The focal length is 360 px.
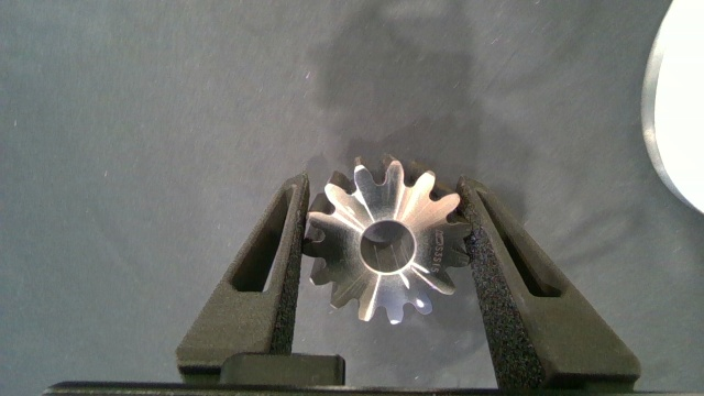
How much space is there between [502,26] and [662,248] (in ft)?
0.408

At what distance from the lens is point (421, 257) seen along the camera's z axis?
10.6cm

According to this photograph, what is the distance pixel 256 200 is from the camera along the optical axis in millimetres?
163

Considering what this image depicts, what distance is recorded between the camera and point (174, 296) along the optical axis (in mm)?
186

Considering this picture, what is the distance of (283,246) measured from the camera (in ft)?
0.281

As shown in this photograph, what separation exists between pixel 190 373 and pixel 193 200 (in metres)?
0.116

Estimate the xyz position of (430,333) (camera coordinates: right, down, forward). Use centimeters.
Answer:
(4.1, 7.1, 18.5)

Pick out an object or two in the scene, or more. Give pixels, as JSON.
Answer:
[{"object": "larger gear", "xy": [386, 242]}]

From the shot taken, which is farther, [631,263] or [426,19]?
[631,263]

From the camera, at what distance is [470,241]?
4.16 inches

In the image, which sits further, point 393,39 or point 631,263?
point 631,263

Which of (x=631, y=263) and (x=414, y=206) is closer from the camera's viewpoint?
(x=414, y=206)

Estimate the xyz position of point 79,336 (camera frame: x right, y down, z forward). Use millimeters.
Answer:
(-154, 78, 200)

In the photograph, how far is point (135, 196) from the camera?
0.546 ft

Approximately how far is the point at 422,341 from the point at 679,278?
123 millimetres

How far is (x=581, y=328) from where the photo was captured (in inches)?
2.74

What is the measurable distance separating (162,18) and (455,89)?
0.389 feet

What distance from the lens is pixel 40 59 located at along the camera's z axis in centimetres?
14.7
